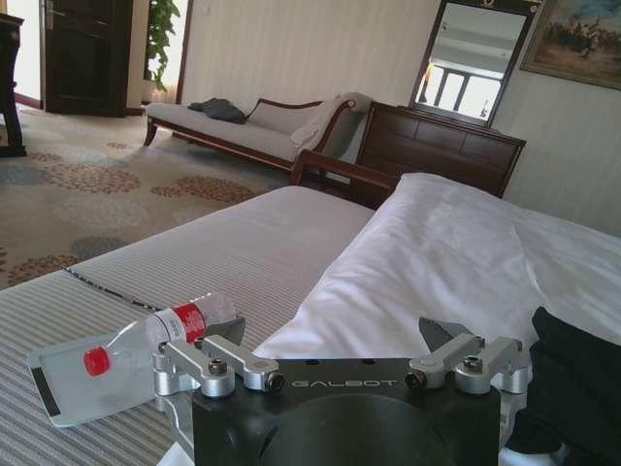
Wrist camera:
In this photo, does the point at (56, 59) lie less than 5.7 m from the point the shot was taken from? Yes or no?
Yes
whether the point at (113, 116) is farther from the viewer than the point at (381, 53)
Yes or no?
Yes
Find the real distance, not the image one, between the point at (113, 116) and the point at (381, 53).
2.94 m
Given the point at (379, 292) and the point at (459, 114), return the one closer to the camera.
The point at (379, 292)
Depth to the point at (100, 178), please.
2.40 m
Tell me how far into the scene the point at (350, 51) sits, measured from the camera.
3.35 m
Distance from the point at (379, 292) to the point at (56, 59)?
4.28 m
